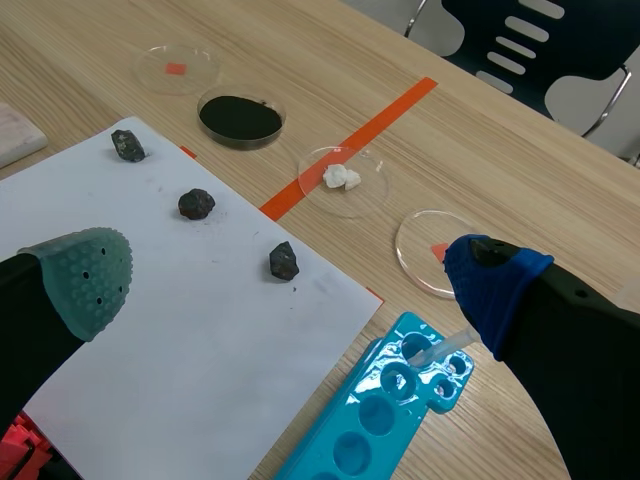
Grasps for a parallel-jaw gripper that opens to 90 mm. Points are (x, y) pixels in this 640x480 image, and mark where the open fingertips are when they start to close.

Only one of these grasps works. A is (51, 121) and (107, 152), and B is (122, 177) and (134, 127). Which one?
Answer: B

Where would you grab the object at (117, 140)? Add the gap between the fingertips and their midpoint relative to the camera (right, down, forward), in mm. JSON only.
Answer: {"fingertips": [[96, 138], [160, 164]], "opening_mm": 65, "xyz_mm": [-177, -77, 347]}

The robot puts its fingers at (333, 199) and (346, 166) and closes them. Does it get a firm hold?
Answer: Yes

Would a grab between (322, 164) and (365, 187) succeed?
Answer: Yes

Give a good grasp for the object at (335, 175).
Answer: [[325, 199], [352, 166]]

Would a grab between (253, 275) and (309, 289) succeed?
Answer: No

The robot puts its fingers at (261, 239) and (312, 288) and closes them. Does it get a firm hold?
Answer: Yes

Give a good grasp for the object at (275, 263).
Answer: [[256, 260], [312, 270]]

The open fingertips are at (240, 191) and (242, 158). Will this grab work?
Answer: No

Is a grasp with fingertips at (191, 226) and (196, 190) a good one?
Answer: Yes

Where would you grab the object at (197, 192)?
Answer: [[194, 233], [200, 184]]

